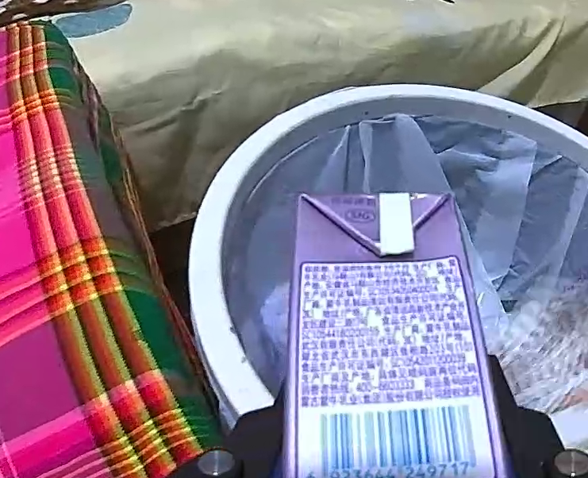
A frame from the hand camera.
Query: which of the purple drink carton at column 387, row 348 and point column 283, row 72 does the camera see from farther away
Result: point column 283, row 72
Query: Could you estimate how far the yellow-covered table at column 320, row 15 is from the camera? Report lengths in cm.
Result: 51.4 cm
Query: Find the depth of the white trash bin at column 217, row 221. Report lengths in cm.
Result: 19.1 cm
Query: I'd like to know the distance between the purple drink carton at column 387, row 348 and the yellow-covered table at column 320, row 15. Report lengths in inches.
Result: 19.9 in
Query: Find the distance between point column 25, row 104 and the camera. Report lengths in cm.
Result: 25.4 cm
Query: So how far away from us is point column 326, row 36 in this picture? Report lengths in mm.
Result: 496 mm
